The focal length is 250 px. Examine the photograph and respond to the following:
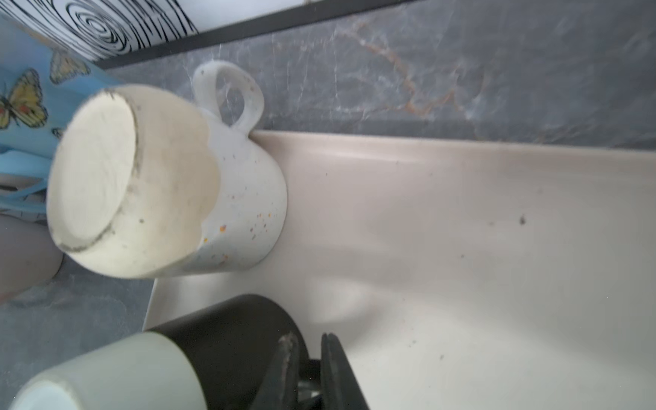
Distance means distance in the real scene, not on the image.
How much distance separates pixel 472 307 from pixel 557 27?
137mm

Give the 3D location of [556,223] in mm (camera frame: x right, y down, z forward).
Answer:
(100, 8, 120)

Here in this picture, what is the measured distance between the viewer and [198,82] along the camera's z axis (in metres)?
0.137

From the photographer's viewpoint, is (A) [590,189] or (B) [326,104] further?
(B) [326,104]

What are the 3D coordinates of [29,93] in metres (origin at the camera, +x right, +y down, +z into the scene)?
(-0.203, -0.071, 0.154)

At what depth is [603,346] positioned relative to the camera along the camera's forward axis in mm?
109

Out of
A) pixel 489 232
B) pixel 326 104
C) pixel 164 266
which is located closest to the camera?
pixel 164 266

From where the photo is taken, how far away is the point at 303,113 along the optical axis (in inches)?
7.13

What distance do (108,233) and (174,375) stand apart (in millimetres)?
55

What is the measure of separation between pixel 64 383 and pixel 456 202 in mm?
171

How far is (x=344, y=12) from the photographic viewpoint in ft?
0.661

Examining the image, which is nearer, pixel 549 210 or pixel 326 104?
pixel 549 210

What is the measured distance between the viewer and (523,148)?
0.393 feet

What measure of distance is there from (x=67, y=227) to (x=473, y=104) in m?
0.202

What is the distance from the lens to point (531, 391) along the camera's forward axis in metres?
0.114

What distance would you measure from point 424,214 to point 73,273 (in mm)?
357

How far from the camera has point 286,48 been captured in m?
0.197

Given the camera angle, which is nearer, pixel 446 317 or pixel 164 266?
pixel 164 266

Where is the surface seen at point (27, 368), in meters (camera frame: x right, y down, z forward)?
(-0.341, 0.174, 0.258)

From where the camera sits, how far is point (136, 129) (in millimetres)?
90

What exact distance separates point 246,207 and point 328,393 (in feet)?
0.293

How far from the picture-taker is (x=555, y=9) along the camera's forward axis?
137 millimetres

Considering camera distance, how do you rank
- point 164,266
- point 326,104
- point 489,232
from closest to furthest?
1. point 164,266
2. point 489,232
3. point 326,104
